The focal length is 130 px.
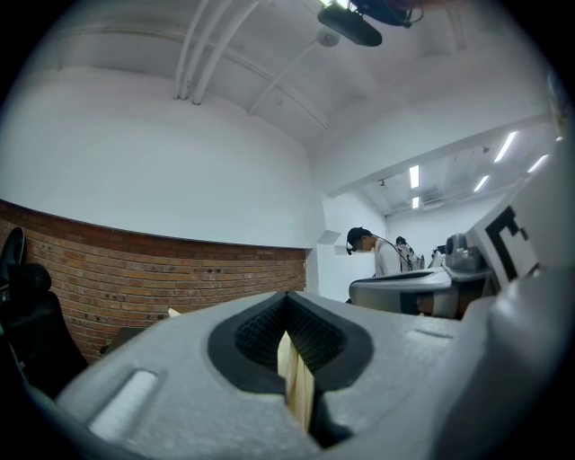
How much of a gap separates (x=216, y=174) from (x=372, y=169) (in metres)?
1.580

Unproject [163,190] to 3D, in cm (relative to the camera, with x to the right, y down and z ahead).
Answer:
(-86.7, -26.5, 73.7)

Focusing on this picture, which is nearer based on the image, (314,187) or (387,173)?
(387,173)

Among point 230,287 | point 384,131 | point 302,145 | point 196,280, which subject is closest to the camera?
point 196,280

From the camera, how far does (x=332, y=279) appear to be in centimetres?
169.7

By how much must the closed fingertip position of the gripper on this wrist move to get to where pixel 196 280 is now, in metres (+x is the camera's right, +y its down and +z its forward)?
(-0.714, 0.359, 0.783)

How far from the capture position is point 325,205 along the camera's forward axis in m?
1.669

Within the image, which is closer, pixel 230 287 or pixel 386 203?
pixel 230 287

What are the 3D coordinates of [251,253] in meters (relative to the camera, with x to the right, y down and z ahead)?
(-0.348, 0.251, 1.255)

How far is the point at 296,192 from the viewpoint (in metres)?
1.669

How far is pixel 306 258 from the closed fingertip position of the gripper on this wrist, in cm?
165.8

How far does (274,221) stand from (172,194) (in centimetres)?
90.8

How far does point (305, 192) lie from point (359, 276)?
236.1 centimetres

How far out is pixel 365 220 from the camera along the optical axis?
11.167 feet

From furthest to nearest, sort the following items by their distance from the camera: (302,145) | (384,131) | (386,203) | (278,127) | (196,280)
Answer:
1. (386,203)
2. (302,145)
3. (278,127)
4. (384,131)
5. (196,280)

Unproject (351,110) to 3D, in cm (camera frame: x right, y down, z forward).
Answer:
(91.5, -166.8, 146.6)

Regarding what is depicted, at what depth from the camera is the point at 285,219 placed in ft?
4.765

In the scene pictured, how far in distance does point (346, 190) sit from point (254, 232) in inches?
51.12

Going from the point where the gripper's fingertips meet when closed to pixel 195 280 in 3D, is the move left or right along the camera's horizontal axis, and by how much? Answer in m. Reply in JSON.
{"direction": "left", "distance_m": 0.720}

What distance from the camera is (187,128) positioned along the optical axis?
876 mm

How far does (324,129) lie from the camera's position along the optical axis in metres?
1.739

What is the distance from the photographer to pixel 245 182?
3.966ft

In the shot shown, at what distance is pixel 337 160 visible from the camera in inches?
64.30

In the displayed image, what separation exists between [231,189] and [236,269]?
706mm

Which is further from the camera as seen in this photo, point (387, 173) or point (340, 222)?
point (340, 222)

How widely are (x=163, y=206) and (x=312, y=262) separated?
5.209 feet

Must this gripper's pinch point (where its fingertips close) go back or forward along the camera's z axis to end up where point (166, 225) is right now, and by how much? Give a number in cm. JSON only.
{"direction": "forward", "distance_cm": 61.8}
